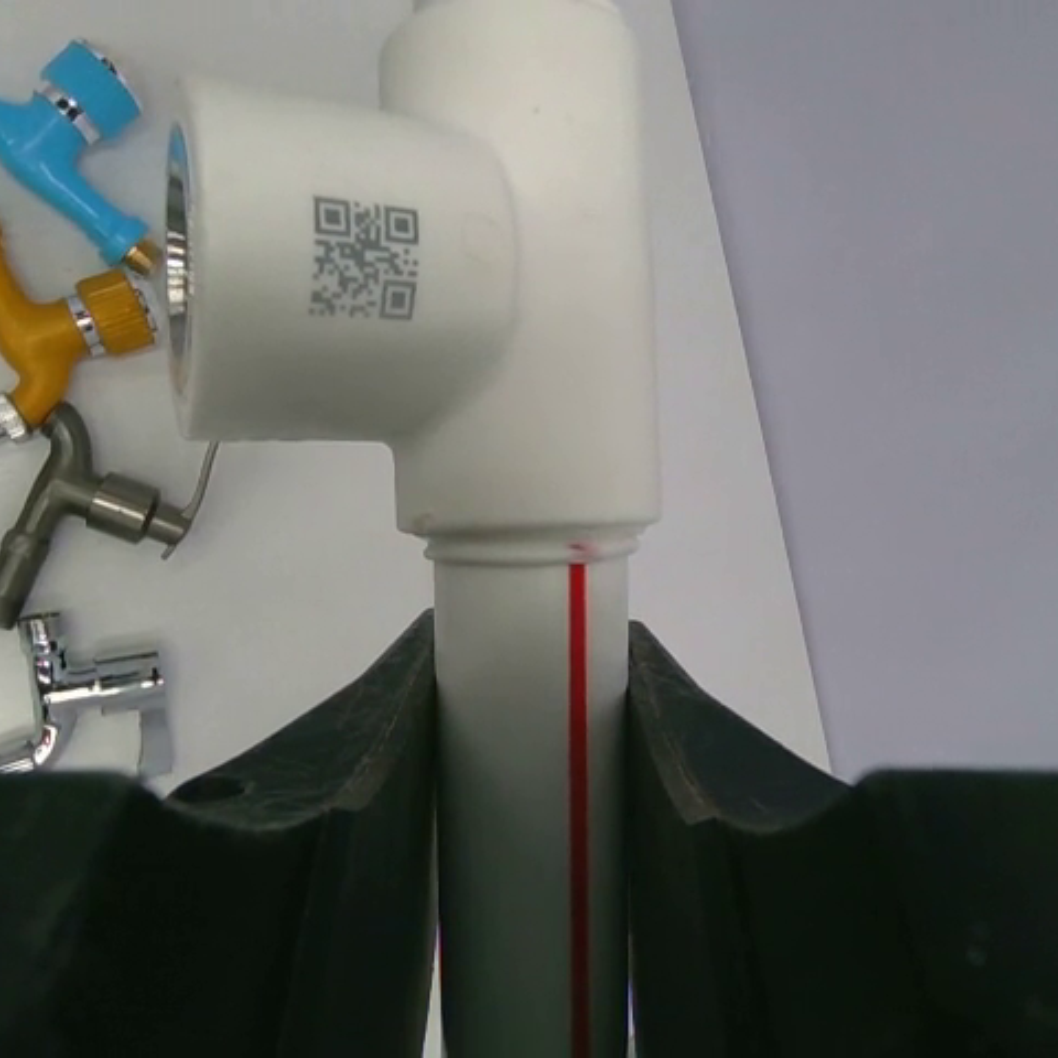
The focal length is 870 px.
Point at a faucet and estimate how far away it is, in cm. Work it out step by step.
Location: (87, 104)
Opposite edges: (34, 190), (118, 71)
Span in the image = sqrt((118 - 34)**2 + (190 - 71)**2) = 146 px
Physical span ~ 6.7 cm
Depth = focal length * physical span / span in the image = 870 * 6.7 / 146 = 39.9 cm
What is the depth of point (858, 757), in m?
0.712
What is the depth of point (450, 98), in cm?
9.7
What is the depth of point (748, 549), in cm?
67.6
